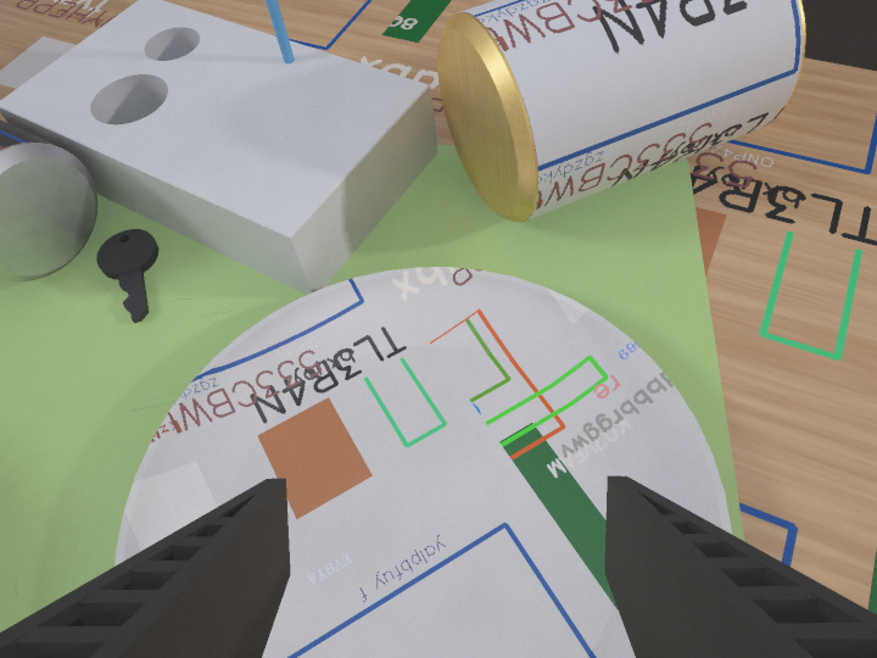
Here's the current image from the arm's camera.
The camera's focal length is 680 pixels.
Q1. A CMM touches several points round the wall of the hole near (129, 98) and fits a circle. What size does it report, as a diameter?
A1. 0.031 metres

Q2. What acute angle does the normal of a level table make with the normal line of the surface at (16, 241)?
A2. 90 deg

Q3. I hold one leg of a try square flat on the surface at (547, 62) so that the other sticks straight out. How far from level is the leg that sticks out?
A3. 60 deg

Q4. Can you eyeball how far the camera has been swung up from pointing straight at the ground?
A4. 34 deg

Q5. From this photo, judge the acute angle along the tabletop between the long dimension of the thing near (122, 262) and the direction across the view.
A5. 52 deg

